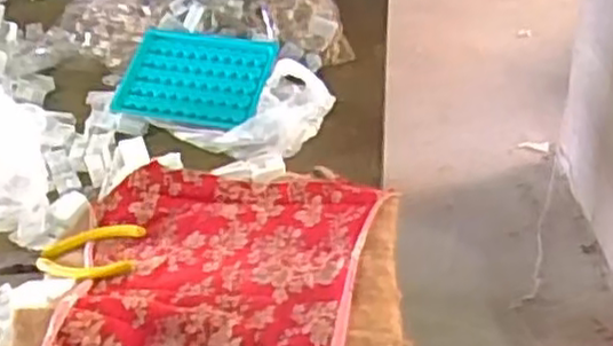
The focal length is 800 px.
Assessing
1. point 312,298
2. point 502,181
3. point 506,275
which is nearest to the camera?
point 312,298

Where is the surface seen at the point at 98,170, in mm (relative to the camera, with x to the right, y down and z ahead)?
(-168, -2, 639)

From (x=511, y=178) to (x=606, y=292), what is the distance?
38.0cm

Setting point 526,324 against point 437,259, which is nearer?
point 526,324

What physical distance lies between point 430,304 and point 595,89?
49.1 centimetres

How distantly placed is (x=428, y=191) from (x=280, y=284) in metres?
1.261

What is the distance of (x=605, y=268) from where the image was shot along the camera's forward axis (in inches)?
58.39

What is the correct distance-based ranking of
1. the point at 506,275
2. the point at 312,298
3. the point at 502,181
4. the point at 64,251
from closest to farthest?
the point at 312,298 < the point at 64,251 < the point at 506,275 < the point at 502,181

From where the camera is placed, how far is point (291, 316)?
483 mm

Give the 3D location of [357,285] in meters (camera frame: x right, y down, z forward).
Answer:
(0.031, 0.070, 0.496)

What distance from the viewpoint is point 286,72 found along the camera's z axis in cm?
66.7

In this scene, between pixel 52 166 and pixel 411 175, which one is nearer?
pixel 52 166

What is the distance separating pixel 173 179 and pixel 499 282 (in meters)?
1.018

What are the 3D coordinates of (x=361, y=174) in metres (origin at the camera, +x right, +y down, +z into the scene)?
(0.042, 0.001, 0.613)

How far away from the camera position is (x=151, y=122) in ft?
2.263

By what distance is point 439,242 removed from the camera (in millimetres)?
1598

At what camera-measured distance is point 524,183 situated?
5.656ft

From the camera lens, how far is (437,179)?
1.784m

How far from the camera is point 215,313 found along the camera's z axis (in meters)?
0.489

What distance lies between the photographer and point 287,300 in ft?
1.623

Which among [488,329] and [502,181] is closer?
[488,329]

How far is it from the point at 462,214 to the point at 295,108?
110.4 cm

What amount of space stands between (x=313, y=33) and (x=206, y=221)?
0.251 m
